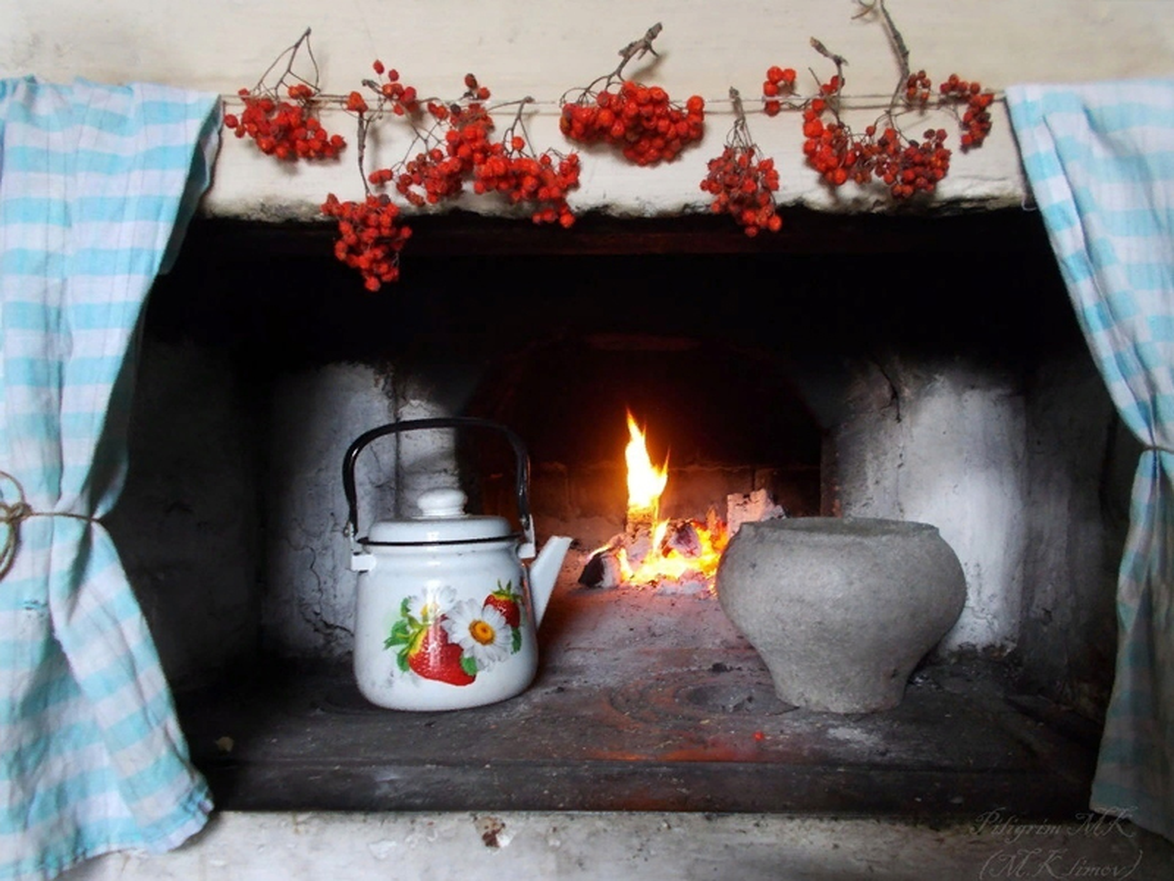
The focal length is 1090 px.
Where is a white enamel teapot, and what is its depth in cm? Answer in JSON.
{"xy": [448, 593], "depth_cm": 97.1}
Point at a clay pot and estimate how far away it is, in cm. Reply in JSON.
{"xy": [840, 605], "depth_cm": 92.8}
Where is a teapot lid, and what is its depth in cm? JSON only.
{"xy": [439, 523], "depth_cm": 98.1}
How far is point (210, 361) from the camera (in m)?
1.126
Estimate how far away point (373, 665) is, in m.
0.993
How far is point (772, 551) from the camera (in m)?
0.962
